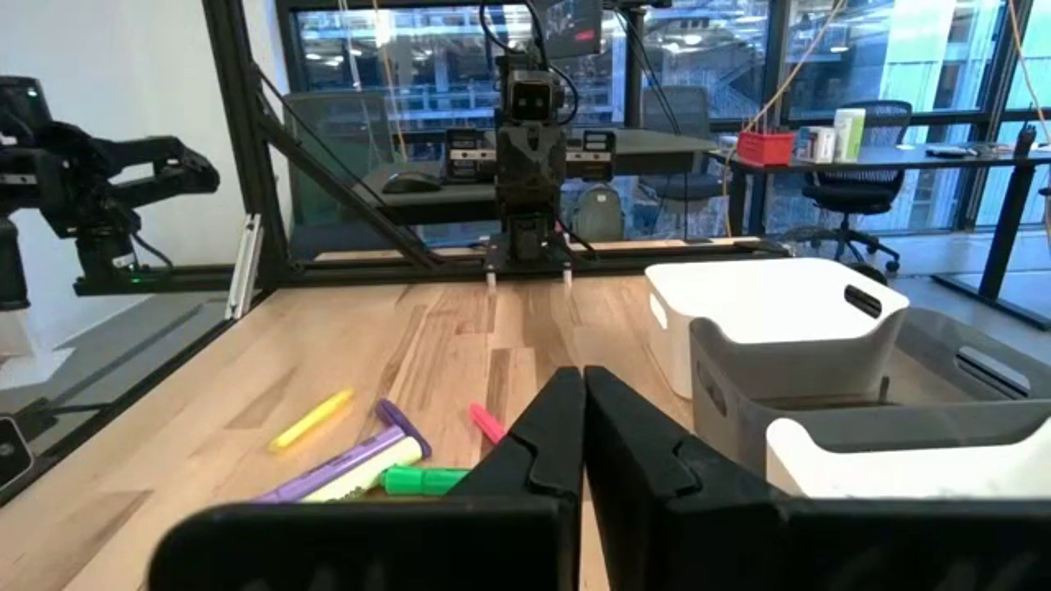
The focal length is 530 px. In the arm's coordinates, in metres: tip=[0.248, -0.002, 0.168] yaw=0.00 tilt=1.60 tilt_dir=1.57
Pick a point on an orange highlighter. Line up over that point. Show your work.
Orange highlighter: pixel (486, 421)
Where the gripper would land: below the picture
Gap right in the picture ≈ -0.057 m
Gap up in the picture ≈ 0.274 m
Picture right, in the arm's axes = (cos(yaw), sin(yaw)) = (cos(0.00), sin(0.00)) = (1.000, 0.000)
Picture up, in the arm's axes = (-sin(yaw), cos(yaw)) = (0.000, 1.000)
Move = gap right * picture right + gap up * picture up = -0.057 * (1.000, 0.000) + 0.274 * (0.000, 1.000) = (-0.057, 0.274) m
Goal = tip + move = (0.248, -0.002) + (-0.057, 0.274) = (0.191, 0.272) m
Length of the move = sqrt((-0.057)^2 + 0.274^2) = 0.280 m
Lined up to begin with (within 0.02 m)? 0.280 >= 0.02, so no
